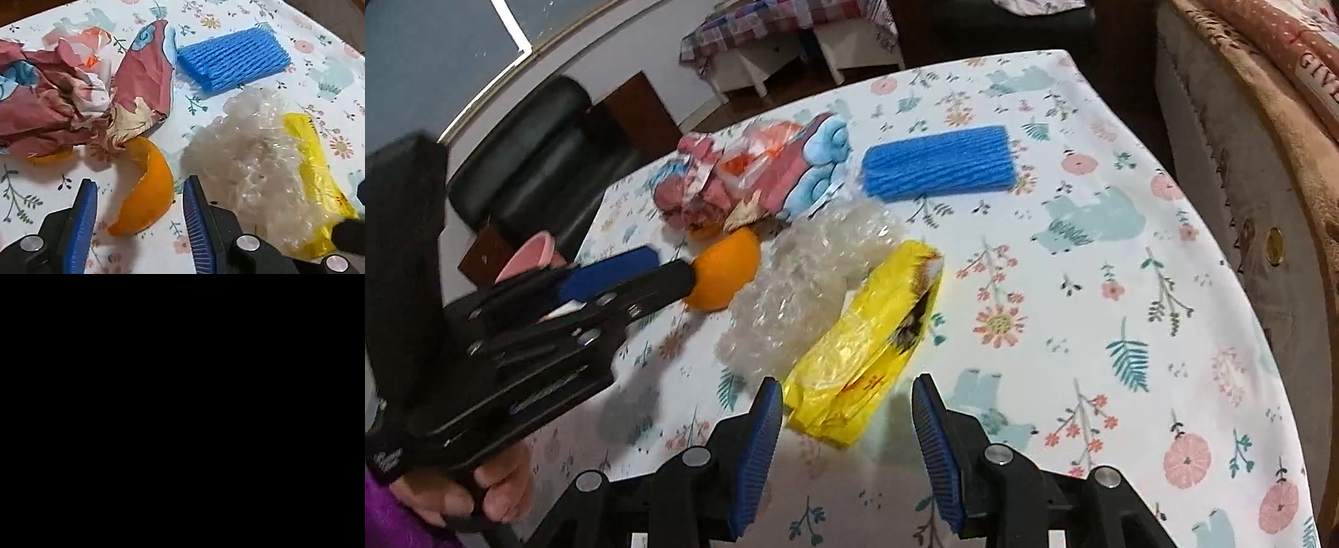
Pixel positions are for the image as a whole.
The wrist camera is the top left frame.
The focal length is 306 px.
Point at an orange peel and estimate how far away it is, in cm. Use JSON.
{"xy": [145, 193], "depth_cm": 14.2}
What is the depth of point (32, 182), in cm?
17.4
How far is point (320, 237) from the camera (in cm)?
12.5
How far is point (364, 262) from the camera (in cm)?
12.7
